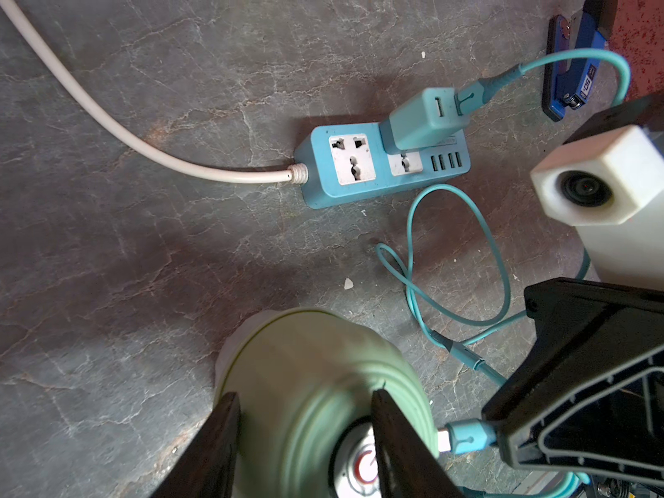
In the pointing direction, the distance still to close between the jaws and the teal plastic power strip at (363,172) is 15 cm.
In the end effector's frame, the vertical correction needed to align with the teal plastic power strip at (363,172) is 4 cm up.
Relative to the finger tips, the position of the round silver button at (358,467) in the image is lower.
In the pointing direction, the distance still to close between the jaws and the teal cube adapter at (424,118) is 13 cm.
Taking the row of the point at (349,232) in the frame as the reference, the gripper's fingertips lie below it.
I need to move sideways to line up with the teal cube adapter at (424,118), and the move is 8 cm to the right.
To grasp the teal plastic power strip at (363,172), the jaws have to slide right.
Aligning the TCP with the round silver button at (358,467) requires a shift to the right.
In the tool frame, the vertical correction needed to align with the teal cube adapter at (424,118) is 8 cm up.
